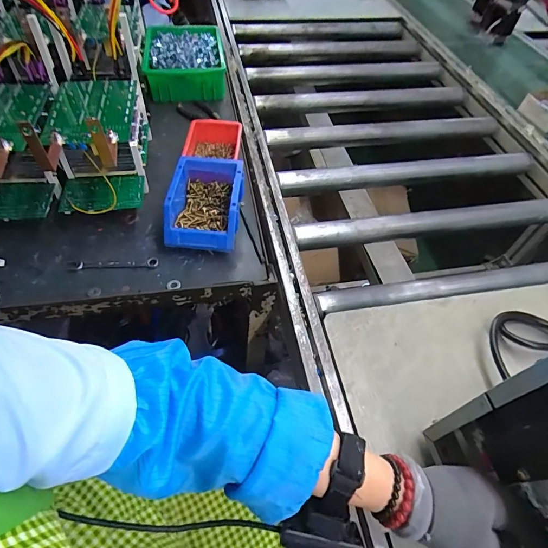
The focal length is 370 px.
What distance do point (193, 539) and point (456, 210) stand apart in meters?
0.70

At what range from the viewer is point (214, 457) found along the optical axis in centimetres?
30.0

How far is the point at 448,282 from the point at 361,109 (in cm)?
59.8

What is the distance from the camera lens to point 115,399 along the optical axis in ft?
0.82

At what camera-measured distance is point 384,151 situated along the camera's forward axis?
935mm

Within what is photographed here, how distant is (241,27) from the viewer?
1141 millimetres

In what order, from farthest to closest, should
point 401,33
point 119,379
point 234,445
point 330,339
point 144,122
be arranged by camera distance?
point 401,33 → point 144,122 → point 330,339 → point 234,445 → point 119,379

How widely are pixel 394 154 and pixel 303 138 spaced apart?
262mm

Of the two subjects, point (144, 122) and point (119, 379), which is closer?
point (119, 379)

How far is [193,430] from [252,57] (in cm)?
110.0

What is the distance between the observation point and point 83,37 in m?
0.71

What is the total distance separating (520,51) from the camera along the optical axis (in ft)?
3.70

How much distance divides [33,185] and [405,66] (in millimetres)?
1049

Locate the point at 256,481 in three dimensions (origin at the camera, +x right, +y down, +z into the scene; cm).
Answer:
(-1.4, 16.4, 29.8)

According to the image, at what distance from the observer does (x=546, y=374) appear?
0.28m

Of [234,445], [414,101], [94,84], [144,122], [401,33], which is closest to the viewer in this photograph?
[234,445]

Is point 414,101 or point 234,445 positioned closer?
point 234,445

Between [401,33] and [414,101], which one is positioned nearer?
[414,101]

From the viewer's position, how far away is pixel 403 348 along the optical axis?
522 millimetres

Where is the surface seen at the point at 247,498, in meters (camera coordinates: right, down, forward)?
(-0.022, 0.184, 0.309)

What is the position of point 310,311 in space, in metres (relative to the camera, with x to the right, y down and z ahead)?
(0.054, 0.054, 0.546)

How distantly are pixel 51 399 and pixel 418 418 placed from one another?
0.41m

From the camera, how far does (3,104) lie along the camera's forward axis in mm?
566
